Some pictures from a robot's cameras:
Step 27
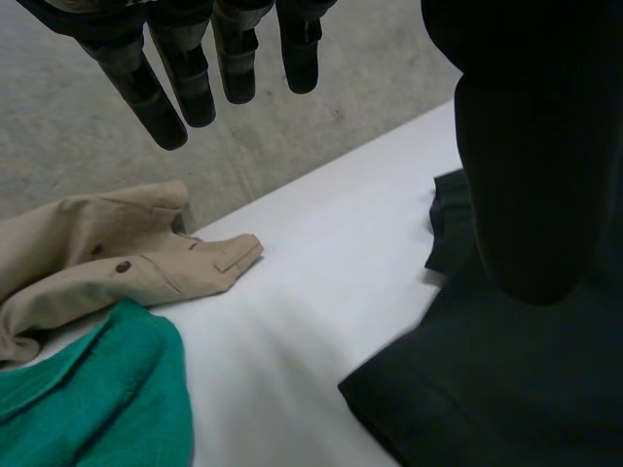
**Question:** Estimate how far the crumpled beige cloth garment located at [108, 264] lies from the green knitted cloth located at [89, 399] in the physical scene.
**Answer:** It comes to 17.0 centimeters.

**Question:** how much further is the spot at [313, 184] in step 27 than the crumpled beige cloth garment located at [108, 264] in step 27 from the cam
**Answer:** By about 21.8 centimeters.

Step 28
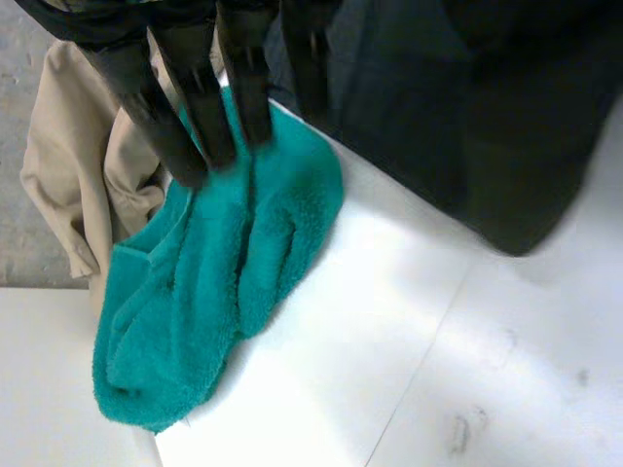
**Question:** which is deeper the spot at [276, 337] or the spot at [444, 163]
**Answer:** The spot at [276, 337] is farther.

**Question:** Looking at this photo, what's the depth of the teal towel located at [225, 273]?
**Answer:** 24.8 centimeters, roughly.

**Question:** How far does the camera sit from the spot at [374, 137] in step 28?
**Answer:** 20.1 centimeters, roughly.

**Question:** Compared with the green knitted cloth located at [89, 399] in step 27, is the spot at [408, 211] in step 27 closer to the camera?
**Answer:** no

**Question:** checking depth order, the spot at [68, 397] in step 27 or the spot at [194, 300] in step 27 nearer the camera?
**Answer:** Closer: the spot at [68, 397] in step 27

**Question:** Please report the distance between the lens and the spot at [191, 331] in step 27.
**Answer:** I'd estimate 33.1 centimeters.

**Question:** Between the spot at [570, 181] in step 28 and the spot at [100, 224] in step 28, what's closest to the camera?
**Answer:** Looks like the spot at [570, 181] in step 28.

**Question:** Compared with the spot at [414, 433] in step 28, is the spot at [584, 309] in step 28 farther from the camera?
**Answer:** no

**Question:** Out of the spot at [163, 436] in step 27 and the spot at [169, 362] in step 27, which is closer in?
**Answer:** The spot at [163, 436] in step 27.

